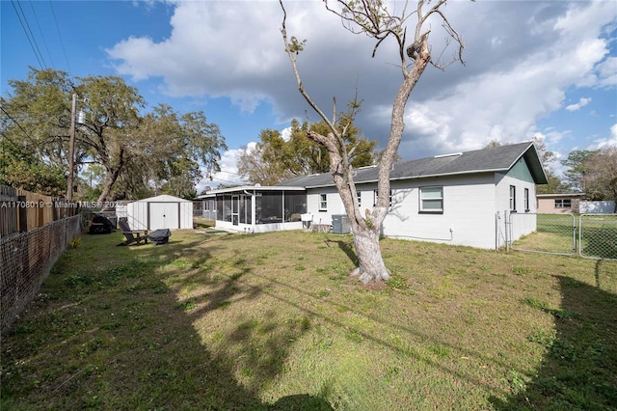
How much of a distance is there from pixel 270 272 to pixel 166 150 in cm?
1847

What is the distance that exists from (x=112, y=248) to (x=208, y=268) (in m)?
5.73

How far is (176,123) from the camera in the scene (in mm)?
25297

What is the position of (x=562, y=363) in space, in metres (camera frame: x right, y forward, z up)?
(2.70, 2.84, -1.67)

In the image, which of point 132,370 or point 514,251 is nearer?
point 132,370

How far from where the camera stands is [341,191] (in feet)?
19.2

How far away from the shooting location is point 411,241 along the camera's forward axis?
1109cm

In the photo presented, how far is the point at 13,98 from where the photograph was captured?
20109 mm

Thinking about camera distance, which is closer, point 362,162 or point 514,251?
point 514,251

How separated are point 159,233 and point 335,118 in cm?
911

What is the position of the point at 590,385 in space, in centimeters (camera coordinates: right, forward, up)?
(264, 251, -168)

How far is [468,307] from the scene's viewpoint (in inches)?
171

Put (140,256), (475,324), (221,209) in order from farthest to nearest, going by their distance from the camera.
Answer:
(221,209) > (140,256) > (475,324)

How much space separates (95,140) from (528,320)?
91.0 ft

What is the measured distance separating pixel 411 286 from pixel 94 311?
5615 millimetres

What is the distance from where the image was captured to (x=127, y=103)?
20641 mm

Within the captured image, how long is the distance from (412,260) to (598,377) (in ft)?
16.7

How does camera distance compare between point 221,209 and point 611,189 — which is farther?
point 611,189

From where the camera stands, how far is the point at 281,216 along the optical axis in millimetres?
15672

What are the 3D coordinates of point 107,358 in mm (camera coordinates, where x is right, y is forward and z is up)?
(-2292, 3055, -1742)

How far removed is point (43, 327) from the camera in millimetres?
3697

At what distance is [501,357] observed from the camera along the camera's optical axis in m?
2.97

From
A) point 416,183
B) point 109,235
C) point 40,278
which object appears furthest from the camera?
point 109,235
